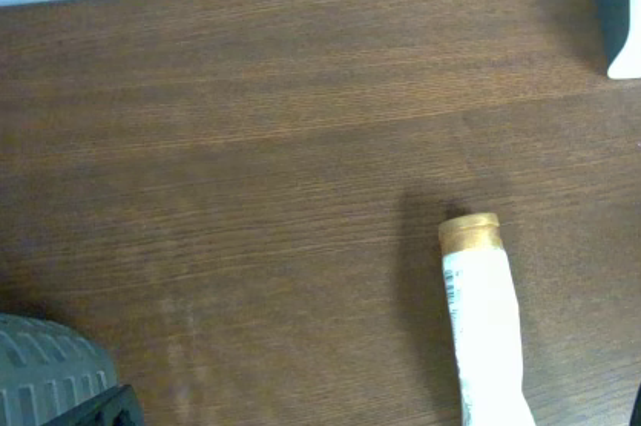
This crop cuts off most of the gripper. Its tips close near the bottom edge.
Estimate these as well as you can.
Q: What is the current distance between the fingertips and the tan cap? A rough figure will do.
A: 30 cm
